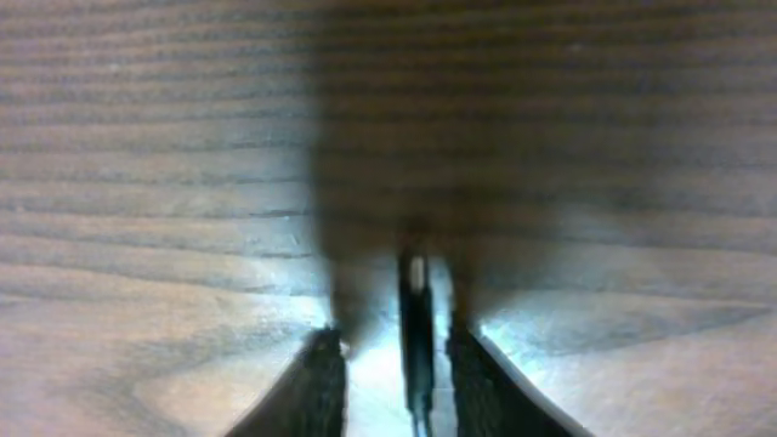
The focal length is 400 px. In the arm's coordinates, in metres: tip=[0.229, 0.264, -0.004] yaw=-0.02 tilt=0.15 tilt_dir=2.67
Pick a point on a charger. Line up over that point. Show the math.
Charger: at (417, 308)
Spot straight below the gripper: (387, 343)
Offset right in the picture ≈ 0.008 m
Offset up in the picture ≈ 0.011 m
Picture right, in the arm's axes = (cos(yaw), sin(yaw)) = (cos(-0.02), sin(-0.02)) = (1.000, -0.020)
Picture up, in the arm's axes = (-sin(yaw), cos(yaw)) = (0.020, 1.000)
Move = offset right × picture right + offset up × picture up = 0.008 × (1.000, -0.020) + 0.011 × (0.020, 1.000) = (0.008, 0.011) m
Target = tip + move = (0.229, 0.264) + (0.008, 0.011) = (0.237, 0.275) m
Distance to move = √(0.008² + 0.011²) = 0.014 m
Already lined up (within 0.02 m)? 0.014 < 0.02, so yes
